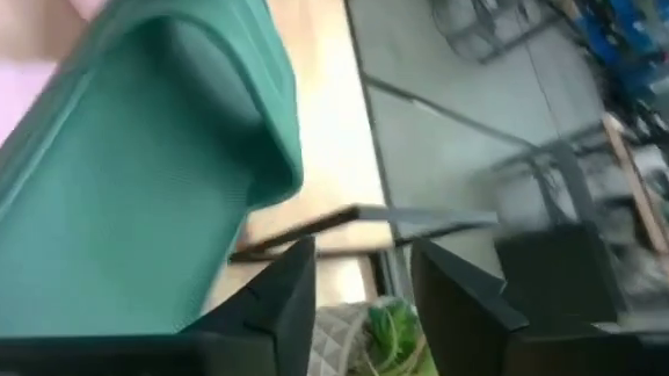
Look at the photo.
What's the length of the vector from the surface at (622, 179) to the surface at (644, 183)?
~0.20 m
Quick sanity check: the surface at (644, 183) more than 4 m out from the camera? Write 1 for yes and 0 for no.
0
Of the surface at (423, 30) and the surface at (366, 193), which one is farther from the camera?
The surface at (423, 30)
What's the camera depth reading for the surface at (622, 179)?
~2.59 m
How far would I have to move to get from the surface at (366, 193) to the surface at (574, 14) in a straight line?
~3.40 m
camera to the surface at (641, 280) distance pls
~2.49 m
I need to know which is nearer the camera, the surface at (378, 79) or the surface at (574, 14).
The surface at (378, 79)
